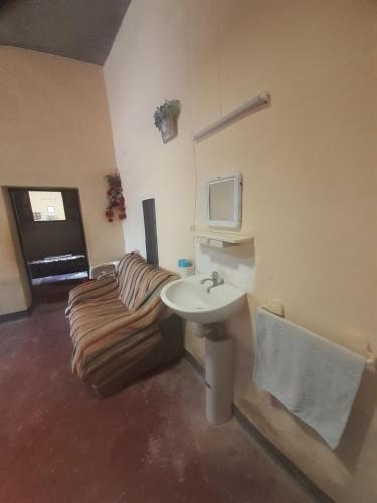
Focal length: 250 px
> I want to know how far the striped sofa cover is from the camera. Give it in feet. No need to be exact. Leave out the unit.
6
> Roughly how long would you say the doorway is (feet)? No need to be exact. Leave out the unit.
6
